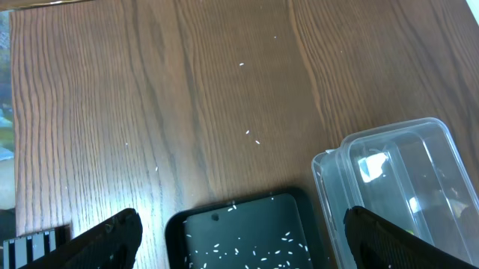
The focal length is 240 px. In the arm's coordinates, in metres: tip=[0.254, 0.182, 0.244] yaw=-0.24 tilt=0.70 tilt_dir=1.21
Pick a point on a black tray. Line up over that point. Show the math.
Black tray: at (227, 235)
Spot straight below the gripper: (222, 201)
Offset right in the image ~ 0.008 m
Offset up in the image ~ -0.043 m
Image right, in the arm's axes = (cos(yaw), sin(yaw)) = (cos(-0.24), sin(-0.24)) = (0.971, -0.238)
Image up, in the arm's axes = (-sin(yaw), cos(yaw)) = (0.238, 0.971)
Move = offset right * image right + offset up * image up = 0.008 * (0.971, -0.238) + (-0.043) * (0.238, 0.971) = (-0.002, -0.044) m
Target = tip + move = (0.254, 0.182) + (-0.002, -0.044) = (0.252, 0.138) m
Length of the move = sqrt((-0.002)**2 + (-0.044)**2) = 0.044 m
Lined up before the move (within 0.02 m)? 0.044 >= 0.02, so no
